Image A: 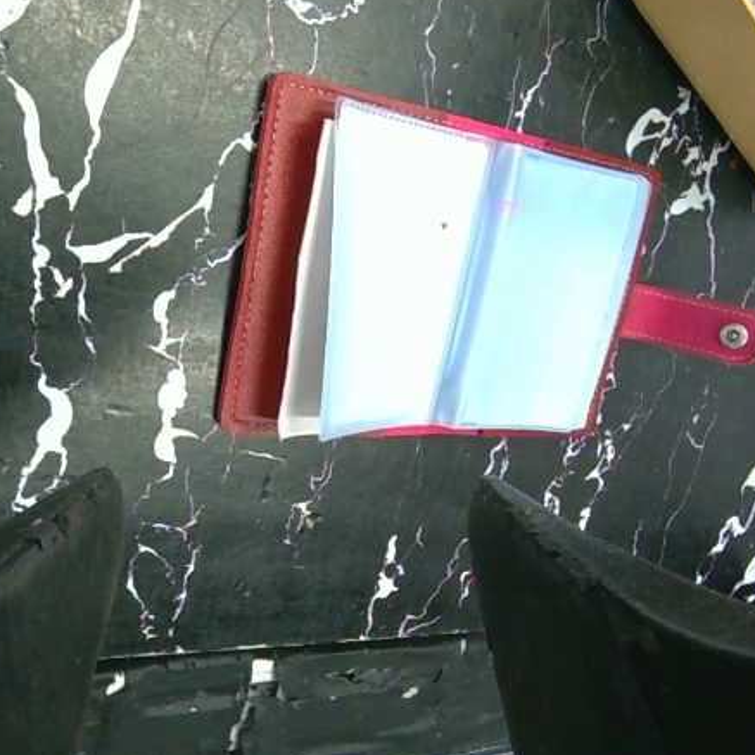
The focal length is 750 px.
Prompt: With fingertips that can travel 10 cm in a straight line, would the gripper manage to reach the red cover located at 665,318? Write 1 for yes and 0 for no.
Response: 0

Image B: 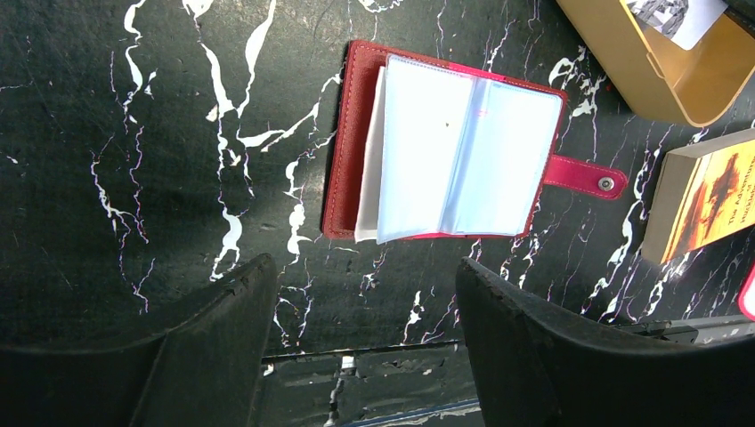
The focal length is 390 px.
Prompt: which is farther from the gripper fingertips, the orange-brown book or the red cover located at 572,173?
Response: the orange-brown book

